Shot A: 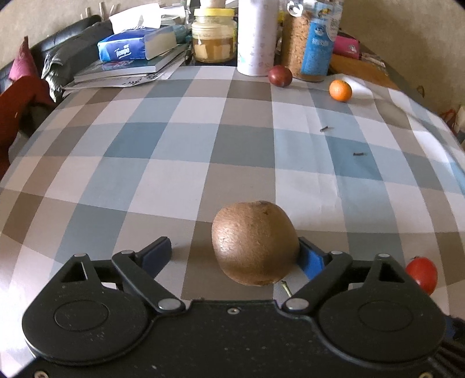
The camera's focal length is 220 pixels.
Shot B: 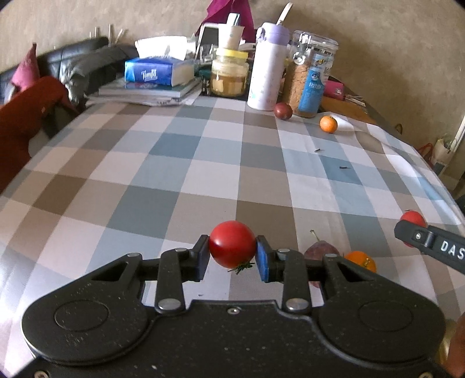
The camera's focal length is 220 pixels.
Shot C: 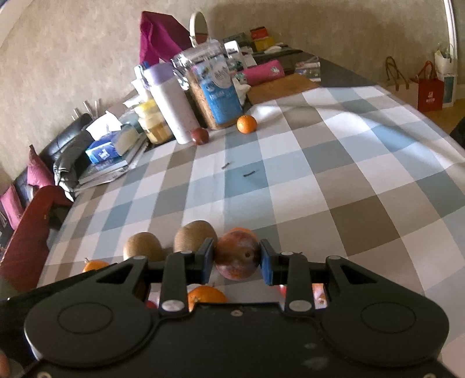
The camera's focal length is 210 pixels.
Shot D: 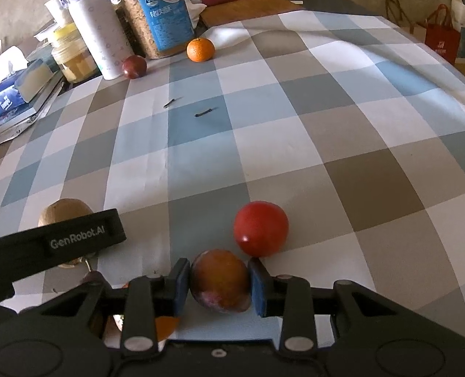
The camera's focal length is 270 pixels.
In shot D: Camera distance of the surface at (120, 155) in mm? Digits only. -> 264
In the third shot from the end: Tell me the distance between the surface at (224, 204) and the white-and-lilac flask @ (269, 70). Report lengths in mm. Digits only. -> 306
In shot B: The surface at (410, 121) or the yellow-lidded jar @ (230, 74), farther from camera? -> surface at (410, 121)
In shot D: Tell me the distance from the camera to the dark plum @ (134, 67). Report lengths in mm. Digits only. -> 345
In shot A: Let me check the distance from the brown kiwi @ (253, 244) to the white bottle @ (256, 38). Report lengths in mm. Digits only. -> 314
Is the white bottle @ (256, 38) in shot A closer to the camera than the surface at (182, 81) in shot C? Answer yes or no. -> yes
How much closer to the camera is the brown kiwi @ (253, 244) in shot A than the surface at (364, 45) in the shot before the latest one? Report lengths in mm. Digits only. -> 1053
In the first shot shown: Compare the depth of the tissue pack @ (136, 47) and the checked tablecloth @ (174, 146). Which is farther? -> tissue pack
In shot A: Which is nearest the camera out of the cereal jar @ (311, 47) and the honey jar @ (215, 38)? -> cereal jar
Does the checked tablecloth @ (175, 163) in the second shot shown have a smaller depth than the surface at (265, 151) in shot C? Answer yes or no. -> yes
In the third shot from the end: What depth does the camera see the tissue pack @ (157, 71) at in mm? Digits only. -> 432
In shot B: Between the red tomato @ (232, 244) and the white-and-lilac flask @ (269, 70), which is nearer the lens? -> red tomato
